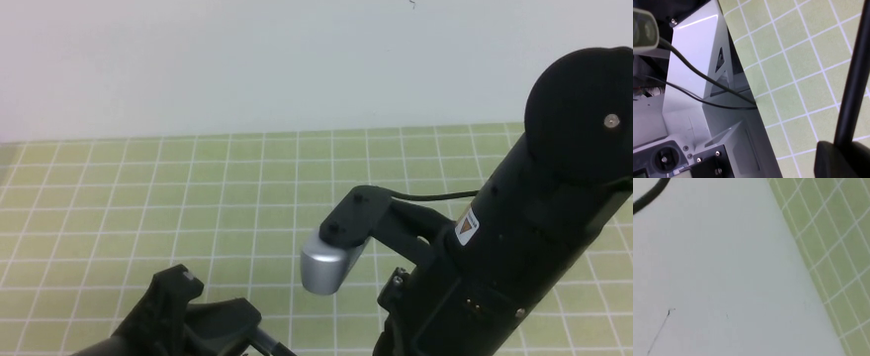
Q1. Distance, the spot at (649, 342) to the spot at (813, 224) in centimeters? Answer in JSON.
A1. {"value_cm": 22.8}

Q2. I need to know if the spot at (649, 342) is closer than 20 cm to the camera. Answer in JSON.
A2. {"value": false}

Q3. How far off is the spot at (813, 224) from whoever took this picture in centimeters? Answer in JSON.
A3. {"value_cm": 50.8}

Q4. So how far is the spot at (860, 244) from the spot at (862, 252) in centimeters? Answer in JSON.
A4. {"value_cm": 0.8}

